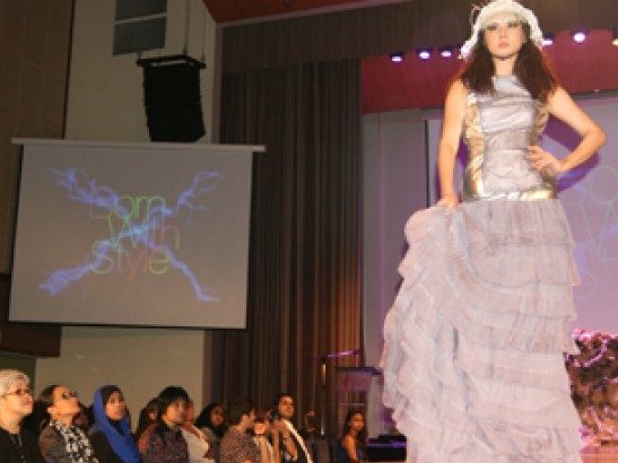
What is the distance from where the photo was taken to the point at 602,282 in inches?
389

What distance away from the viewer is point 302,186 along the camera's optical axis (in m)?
10.2

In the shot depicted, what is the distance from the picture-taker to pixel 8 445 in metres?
4.20

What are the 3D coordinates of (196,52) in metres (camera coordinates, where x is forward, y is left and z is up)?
(10.69, 1.17, 1.86)

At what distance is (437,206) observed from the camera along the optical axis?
2.87 meters

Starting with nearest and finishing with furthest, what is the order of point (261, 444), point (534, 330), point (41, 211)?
point (534, 330) → point (261, 444) → point (41, 211)

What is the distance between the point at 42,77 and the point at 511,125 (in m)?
8.90

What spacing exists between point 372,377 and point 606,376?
2301 mm

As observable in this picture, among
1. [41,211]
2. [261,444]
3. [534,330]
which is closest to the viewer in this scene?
[534,330]

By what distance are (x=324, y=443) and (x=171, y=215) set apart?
271 centimetres

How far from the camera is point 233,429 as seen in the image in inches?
250

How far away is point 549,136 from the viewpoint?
10355mm

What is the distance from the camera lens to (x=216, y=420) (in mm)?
7721

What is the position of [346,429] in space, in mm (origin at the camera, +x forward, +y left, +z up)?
(8628, -311, -1656)

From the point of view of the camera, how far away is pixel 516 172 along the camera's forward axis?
282cm

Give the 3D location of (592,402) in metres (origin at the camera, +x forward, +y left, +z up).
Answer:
(9.07, -2.49, -1.50)

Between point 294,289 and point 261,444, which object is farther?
point 294,289

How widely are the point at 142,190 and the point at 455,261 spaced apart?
24.0 feet

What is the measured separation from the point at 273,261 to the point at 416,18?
271 centimetres

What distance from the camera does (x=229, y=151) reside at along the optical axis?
9.78 m

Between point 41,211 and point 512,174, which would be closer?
point 512,174

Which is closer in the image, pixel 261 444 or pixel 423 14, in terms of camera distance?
pixel 261 444

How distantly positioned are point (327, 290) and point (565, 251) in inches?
284
